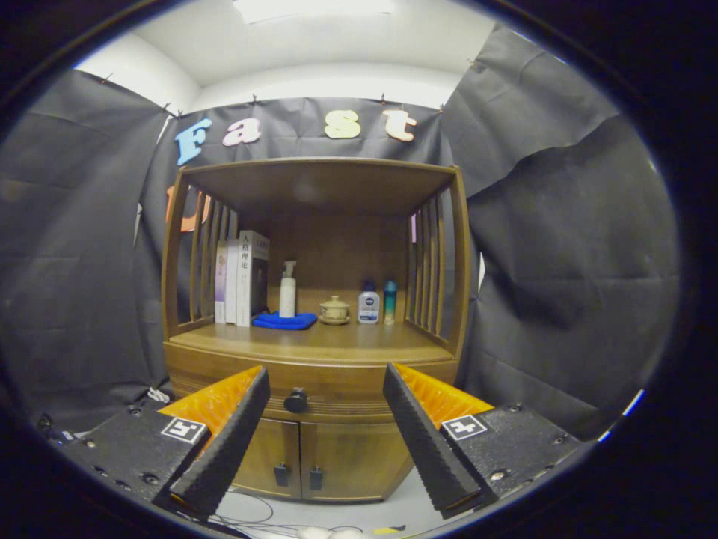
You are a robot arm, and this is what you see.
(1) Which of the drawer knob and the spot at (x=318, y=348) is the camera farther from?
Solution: the spot at (x=318, y=348)
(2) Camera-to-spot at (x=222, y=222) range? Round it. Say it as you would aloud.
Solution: fifty-seven centimetres
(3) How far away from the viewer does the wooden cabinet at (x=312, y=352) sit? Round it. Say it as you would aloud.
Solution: thirty-eight centimetres
